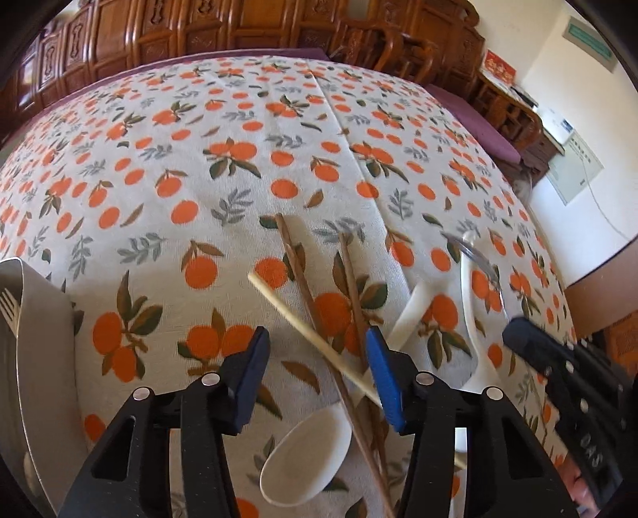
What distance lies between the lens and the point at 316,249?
15.9 centimetres

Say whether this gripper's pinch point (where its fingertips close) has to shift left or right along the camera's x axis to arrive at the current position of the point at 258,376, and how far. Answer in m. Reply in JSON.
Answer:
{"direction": "left", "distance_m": 0.025}

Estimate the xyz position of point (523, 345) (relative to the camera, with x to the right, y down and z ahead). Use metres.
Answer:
(0.116, 0.042, 0.098)

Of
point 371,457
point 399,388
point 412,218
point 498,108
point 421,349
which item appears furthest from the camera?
point 498,108

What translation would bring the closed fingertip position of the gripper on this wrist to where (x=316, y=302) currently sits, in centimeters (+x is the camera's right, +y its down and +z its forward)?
(-0.1, -1.6, 1.2)

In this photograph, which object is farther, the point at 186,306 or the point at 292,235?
the point at 292,235

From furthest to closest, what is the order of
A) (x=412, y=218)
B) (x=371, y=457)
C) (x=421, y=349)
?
1. (x=412, y=218)
2. (x=421, y=349)
3. (x=371, y=457)

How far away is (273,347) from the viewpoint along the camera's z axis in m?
0.13

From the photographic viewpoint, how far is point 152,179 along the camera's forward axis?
0.16 metres

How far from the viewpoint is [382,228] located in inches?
7.07

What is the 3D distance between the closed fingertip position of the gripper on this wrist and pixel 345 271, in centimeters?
4.6

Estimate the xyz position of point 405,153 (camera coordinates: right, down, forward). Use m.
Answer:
(0.097, -0.132, 0.241)

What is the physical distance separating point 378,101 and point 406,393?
1.266ft

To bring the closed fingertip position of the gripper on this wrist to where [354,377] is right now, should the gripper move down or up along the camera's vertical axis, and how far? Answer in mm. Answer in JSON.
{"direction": "down", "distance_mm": 24}

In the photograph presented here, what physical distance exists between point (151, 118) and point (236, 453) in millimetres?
328

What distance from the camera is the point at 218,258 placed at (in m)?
0.14

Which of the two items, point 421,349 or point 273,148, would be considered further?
point 273,148

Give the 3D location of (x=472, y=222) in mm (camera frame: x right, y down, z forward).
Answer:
(160, -51, 215)

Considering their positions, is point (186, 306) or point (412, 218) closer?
point (186, 306)

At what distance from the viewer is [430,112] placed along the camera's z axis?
1.130 feet

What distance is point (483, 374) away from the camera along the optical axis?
0.12 meters

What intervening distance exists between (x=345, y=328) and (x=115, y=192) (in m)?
0.21

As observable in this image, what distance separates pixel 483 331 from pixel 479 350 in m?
0.02

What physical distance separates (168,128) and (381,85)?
38.0 cm

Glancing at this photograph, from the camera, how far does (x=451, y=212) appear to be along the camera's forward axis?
0.21 m

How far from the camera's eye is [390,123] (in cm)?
27.1

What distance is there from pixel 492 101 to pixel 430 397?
1.44 meters
